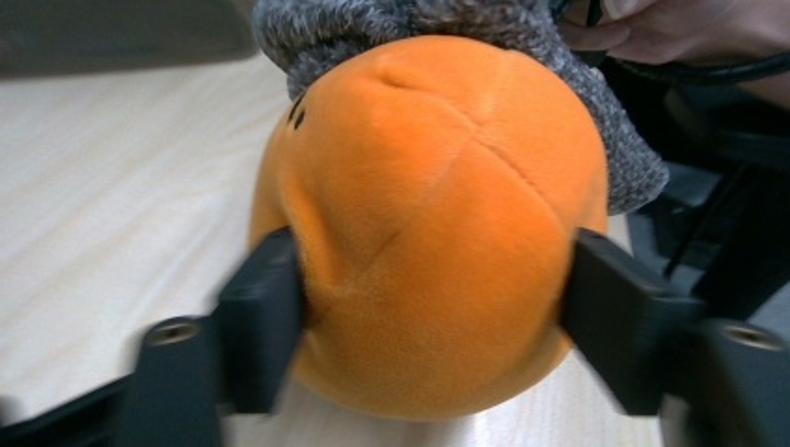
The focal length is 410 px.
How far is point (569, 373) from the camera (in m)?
0.182
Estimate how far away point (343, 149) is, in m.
0.081
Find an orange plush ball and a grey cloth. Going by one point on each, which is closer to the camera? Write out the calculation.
Orange plush ball: at (431, 183), depth ≈ 7.6 cm
Grey cloth: at (313, 32), depth ≈ 13.6 cm
Depths: 7.6 < 13.6
Closer: orange plush ball
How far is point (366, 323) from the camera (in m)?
0.082
